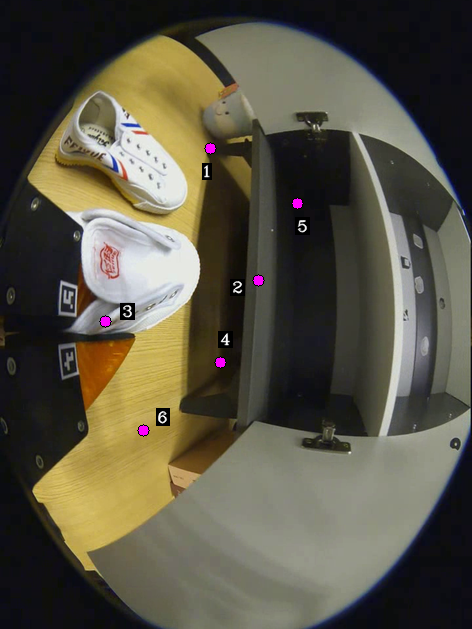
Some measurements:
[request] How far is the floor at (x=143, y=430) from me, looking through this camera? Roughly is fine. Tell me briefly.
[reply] It's 0.22 m away.
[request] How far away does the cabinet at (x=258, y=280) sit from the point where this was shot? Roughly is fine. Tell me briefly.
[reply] Depth: 0.24 m.
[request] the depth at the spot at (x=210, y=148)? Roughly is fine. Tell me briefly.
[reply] Roughly 0.31 m.
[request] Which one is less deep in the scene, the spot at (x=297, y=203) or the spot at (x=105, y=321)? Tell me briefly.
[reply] The spot at (x=105, y=321) is the nearer one.
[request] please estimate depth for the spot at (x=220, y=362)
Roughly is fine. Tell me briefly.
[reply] It's about 0.40 m away.
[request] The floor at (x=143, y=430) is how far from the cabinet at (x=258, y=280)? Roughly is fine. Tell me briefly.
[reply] The distance is about 0.26 m.
